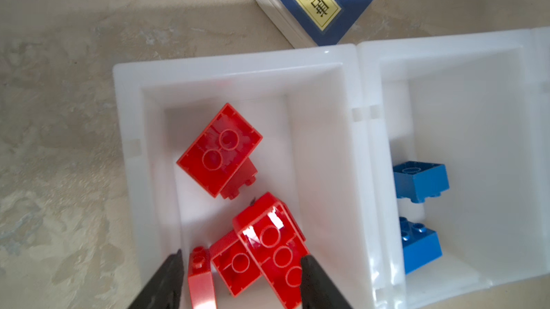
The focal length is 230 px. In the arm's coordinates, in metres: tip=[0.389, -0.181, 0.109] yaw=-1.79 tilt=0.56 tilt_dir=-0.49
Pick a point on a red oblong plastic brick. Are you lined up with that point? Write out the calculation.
Red oblong plastic brick: pixel (271, 236)
Where the gripper would land: (222, 215)
Gap right in the picture ≈ 0.027 m
Gap up in the picture ≈ -0.003 m
Picture right, in the arm's axes = (cos(yaw), sin(yaw)) = (cos(-1.79), sin(-1.79)) = (-0.217, -0.976)
Picture up, in the arm's axes = (-sin(yaw), cos(yaw)) = (0.976, -0.217)
Move = gap right · picture right + gap up · picture up = 0.027 · (-0.217, -0.976) + (-0.003) · (0.976, -0.217) = (-0.009, -0.026) m
Goal = tip + move = (0.389, -0.181) + (-0.009, -0.026) = (0.380, -0.207) m
Distance to move = √((-0.009)² + (-0.026)²) = 0.028 m
Lined up (within 0.02 m)? 0.028 ≥ 0.02, so no
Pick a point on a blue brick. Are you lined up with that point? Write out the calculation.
Blue brick: pixel (420, 179)
Where the gripper would land: (222, 215)
Gap right in the picture ≈ 0.150 m
Gap up in the picture ≈ 0.027 m
Picture right, in the arm's axes = (cos(yaw), sin(yaw)) = (cos(-1.79), sin(-1.79)) = (-0.217, -0.976)
Picture up, in the arm's axes = (-sin(yaw), cos(yaw)) = (0.976, -0.217)
Move = gap right · picture right + gap up · picture up = 0.150 · (-0.217, -0.976) + 0.027 · (0.976, -0.217) = (-0.006, -0.152) m
Goal = tip + move = (0.389, -0.181) + (-0.006, -0.152) = (0.383, -0.333) m
Distance to move = √((-0.006)² + (-0.152)²) = 0.152 m
Lined up (within 0.02 m)? 0.152 ≥ 0.02, so no
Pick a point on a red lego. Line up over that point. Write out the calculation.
Red lego: pixel (216, 162)
Where the gripper would land: (222, 215)
Gap right in the picture ≈ -0.007 m
Gap up in the picture ≈ 0.040 m
Picture right, in the arm's axes = (cos(yaw), sin(yaw)) = (cos(-1.79), sin(-1.79)) = (-0.217, -0.976)
Picture up, in the arm's axes = (-sin(yaw), cos(yaw)) = (0.976, -0.217)
Move = gap right · picture right + gap up · picture up = -0.007 · (-0.217, -0.976) + 0.040 · (0.976, -0.217) = (0.041, -0.002) m
Goal = tip + move = (0.389, -0.181) + (0.041, -0.002) = (0.430, -0.183) m
Distance to move = √(0.041² + (-0.002)²) = 0.041 m
Lined up already (within 0.02 m)? 0.041 ≥ 0.02, so no
